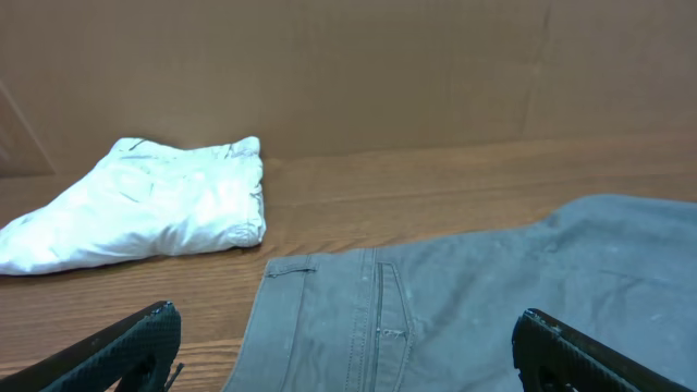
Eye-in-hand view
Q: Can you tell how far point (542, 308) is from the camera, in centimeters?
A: Roughly 31.0 centimeters
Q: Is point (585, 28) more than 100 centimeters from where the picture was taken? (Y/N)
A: N
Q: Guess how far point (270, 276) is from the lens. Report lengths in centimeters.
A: Roughly 36.1 centimeters
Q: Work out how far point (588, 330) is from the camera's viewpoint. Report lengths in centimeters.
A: Roughly 28.8 centimeters
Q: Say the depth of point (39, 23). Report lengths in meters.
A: Roughly 0.476 meters
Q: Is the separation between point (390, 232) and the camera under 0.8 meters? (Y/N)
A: Y
